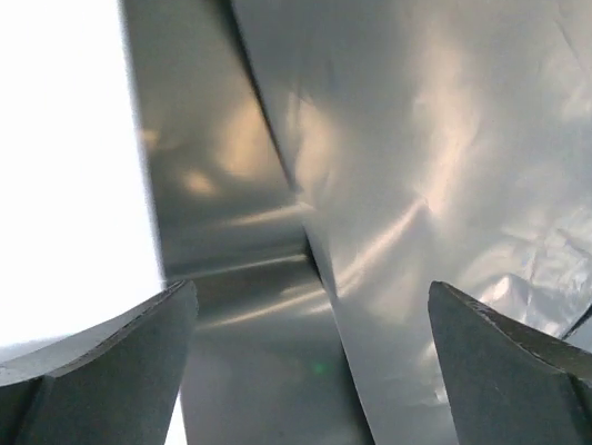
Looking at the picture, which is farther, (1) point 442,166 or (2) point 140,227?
(1) point 442,166

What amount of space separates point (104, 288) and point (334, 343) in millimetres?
131

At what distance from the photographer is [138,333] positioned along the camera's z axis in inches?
4.11

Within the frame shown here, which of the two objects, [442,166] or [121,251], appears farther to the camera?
[442,166]

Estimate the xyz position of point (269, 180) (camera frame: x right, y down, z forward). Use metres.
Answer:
(-0.012, -0.019, 0.202)

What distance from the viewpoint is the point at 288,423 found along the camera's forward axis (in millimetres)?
275

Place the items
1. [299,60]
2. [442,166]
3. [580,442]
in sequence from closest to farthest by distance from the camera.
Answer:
[580,442], [299,60], [442,166]

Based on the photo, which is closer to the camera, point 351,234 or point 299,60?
point 299,60

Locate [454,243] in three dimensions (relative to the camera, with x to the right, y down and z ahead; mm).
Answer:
(94, 12, 254)

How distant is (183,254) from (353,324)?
0.111m

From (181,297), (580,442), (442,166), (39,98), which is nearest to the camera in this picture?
(580,442)

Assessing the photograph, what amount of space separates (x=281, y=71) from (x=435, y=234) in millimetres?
127

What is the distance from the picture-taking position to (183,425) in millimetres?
249

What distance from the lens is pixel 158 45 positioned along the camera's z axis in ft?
0.546

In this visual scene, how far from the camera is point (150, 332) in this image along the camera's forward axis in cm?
11.1

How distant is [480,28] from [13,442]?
22.3 cm

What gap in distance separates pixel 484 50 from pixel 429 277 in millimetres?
127

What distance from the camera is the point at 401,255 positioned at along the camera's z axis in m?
0.245

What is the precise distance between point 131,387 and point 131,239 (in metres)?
0.105

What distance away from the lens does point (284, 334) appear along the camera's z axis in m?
0.243

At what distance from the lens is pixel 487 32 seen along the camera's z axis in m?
0.203

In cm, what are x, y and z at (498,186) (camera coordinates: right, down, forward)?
(11.6, -2.1, 24.5)

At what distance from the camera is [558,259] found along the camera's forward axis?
0.291m
